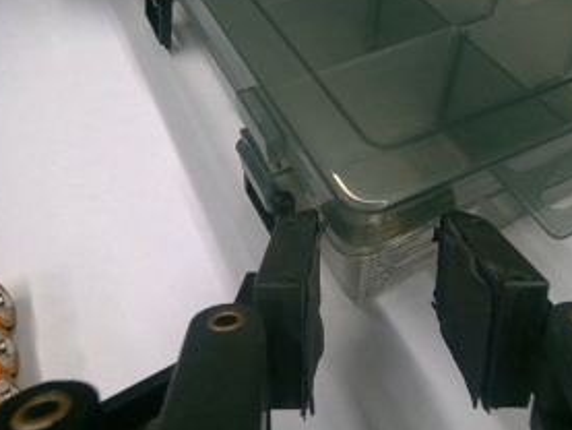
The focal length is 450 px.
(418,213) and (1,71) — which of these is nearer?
(418,213)

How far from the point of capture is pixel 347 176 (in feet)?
0.267

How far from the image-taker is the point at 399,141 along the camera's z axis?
0.283ft

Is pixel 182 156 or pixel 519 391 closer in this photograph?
pixel 519 391

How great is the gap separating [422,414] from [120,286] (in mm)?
95

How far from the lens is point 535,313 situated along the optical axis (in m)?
0.064

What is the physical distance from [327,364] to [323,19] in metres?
0.118

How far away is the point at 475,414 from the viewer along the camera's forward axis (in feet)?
0.359

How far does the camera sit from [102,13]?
0.230 metres

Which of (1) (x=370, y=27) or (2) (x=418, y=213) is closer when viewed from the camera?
(2) (x=418, y=213)

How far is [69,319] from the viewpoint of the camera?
0.453ft

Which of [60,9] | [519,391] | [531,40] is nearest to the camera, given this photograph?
[519,391]

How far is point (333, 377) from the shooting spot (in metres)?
0.120

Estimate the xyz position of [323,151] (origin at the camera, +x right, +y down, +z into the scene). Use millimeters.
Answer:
(7, -12, 85)

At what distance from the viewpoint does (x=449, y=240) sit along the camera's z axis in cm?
8.2

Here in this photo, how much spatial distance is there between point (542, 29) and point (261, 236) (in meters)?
0.106

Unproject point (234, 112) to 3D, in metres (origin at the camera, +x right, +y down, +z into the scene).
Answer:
(-0.020, -0.040, 0.182)

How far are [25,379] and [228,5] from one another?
0.374 feet

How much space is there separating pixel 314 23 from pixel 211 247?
8.7 centimetres

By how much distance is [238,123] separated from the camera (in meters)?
0.178

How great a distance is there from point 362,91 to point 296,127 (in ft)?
0.061

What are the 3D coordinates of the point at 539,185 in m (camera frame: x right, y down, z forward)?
(0.055, -0.007, 0.091)

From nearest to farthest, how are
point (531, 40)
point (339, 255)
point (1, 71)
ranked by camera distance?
point (339, 255) < point (531, 40) < point (1, 71)
